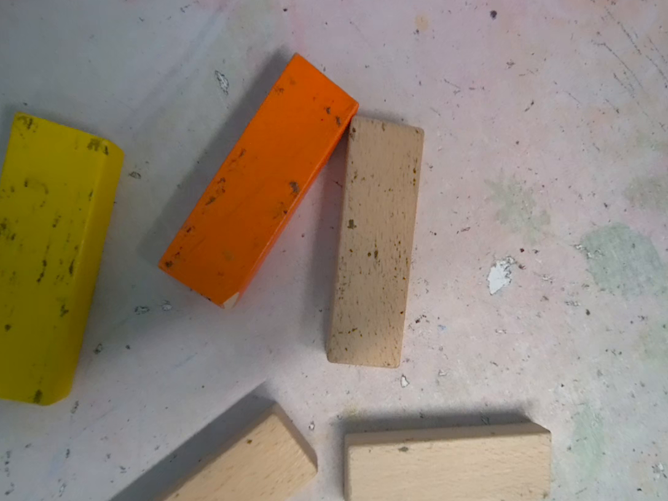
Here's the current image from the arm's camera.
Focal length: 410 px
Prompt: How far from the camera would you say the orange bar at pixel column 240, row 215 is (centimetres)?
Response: 15.0 centimetres, roughly.

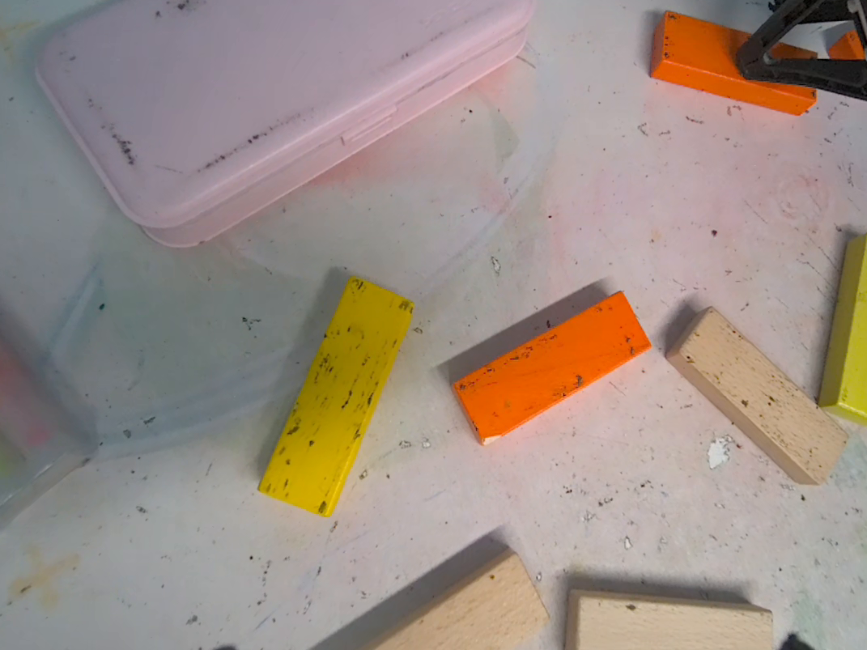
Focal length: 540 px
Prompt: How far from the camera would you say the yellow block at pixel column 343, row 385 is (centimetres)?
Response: 22.2 centimetres, roughly.

